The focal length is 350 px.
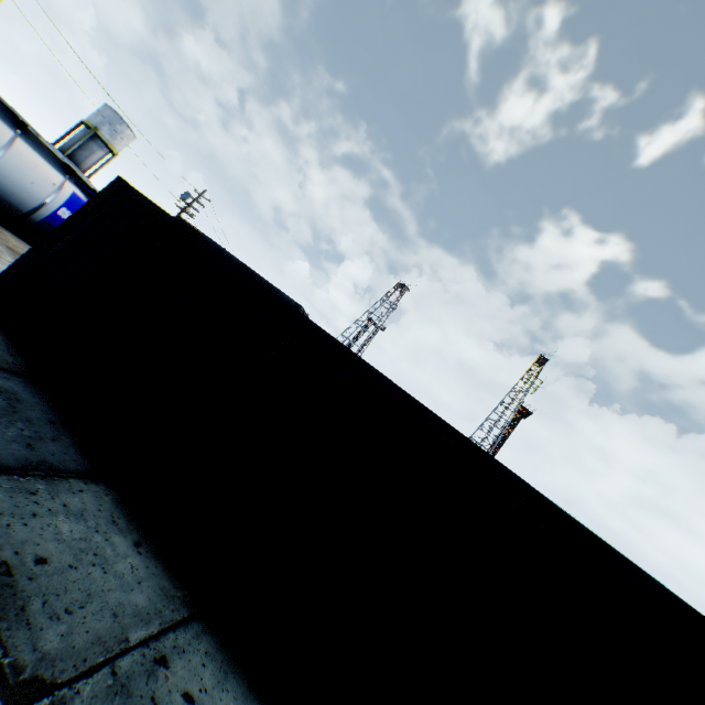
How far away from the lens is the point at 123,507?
3.93m

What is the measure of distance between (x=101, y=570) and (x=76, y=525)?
1.66ft

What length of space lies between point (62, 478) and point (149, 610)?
5.36ft

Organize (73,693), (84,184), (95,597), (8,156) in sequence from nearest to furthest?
(73,693)
(95,597)
(8,156)
(84,184)

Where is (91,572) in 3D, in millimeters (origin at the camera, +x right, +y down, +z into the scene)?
(-2151, 1814, 2910)

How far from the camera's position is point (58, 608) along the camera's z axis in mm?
2461

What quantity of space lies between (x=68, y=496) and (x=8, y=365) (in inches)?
96.9

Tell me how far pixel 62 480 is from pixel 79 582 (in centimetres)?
124

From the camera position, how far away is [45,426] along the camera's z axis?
4.11 m

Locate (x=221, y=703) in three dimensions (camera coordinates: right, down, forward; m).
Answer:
(-1.03, 2.76, 2.78)

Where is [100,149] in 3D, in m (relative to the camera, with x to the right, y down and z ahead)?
(-28.99, -23.40, 40.59)

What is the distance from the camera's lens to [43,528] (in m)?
2.92

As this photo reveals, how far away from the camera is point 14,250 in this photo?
393 inches

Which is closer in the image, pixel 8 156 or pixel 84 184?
pixel 8 156

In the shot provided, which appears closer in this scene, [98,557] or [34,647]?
[34,647]

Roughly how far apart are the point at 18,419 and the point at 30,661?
274 cm

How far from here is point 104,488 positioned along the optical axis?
3.95 m

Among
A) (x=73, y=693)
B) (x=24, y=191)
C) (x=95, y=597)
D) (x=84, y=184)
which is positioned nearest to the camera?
(x=73, y=693)

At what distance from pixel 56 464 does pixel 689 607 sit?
19.9 feet

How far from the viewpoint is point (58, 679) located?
2109mm

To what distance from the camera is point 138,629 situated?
2.78 m

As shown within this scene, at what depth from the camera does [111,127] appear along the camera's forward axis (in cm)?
4006

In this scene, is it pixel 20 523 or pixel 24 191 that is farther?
pixel 24 191
